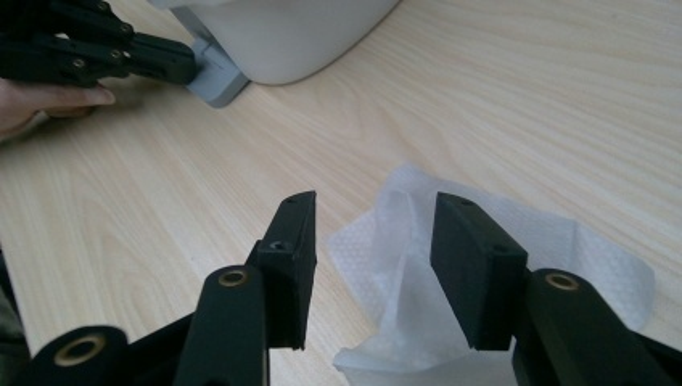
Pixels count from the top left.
Prompt: Estimate how far from the lens the spot at pixel (28, 148) is. (Unit: cm) Round it. Say it as you would aloud.
Response: thirty-one centimetres

Prompt: Camera distance of the spot at pixel (401, 129) in cm? Round it. Say it as you would aloud.
Response: twenty-one centimetres

Prompt: I'd like to know which is nearer the camera: the spot at pixel (282, 266) or the spot at pixel (632, 216).
Response: the spot at pixel (282, 266)

Prompt: At what distance from the camera does the spot at pixel (419, 245) appear in cm? Round it. Say it as you would aloud.
Response: eighteen centimetres

Prompt: What's the distance between the spot at pixel (28, 148) and the spot at pixel (282, 266) in cm? Round it. Say it as you would aloud.
Response: thirty-six centimetres

Prompt: How far off is the spot at pixel (401, 129) from the spot at pixel (632, 216) in cm? Round it. Say it as you would aloud.
Response: twelve centimetres

Prompt: Say the depth of the spot at pixel (357, 123). (Unit: cm) Round it. Say it as you would aloud.
Response: twenty-two centimetres

